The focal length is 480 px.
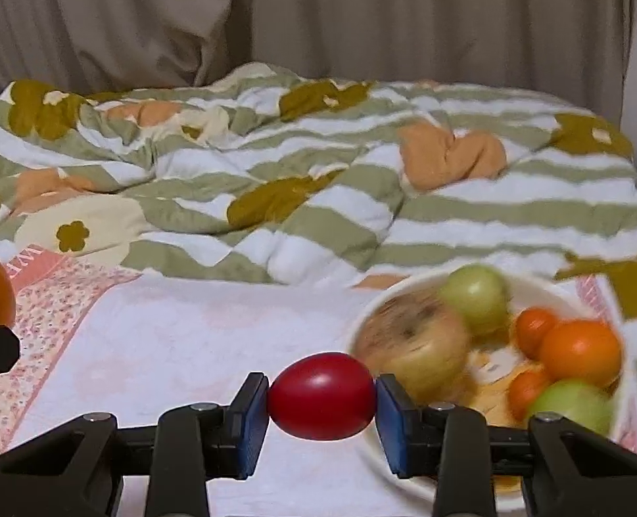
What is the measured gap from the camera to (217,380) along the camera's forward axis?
1.186 feet

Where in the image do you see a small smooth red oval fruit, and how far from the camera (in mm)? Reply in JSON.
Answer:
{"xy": [321, 396], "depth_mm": 131}

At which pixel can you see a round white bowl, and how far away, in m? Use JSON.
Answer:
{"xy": [622, 395], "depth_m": 0.271}

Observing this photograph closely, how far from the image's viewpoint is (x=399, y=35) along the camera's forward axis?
1307 millimetres

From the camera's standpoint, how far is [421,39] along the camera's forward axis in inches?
50.90

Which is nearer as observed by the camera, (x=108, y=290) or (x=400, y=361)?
(x=400, y=361)

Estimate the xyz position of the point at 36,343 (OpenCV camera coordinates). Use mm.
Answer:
(-267, 79, 407)

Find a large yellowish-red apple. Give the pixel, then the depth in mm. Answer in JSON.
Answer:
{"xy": [412, 343], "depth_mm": 292}

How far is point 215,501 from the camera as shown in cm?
28.4

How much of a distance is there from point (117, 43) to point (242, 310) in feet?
4.14

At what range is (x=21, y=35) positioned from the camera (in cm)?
134.1

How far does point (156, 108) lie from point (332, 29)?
57.6cm

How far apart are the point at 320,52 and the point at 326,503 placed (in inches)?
54.01

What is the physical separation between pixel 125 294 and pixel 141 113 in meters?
0.83

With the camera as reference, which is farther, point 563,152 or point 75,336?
point 563,152

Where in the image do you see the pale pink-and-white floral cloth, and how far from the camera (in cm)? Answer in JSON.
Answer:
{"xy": [154, 352], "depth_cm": 38.8}

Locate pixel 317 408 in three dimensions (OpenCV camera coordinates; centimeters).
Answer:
(0.0, 4.1, 13.1)

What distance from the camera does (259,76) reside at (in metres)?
1.30

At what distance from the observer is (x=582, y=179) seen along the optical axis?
2.682ft

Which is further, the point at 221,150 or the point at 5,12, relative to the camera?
the point at 5,12

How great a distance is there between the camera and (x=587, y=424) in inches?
9.09
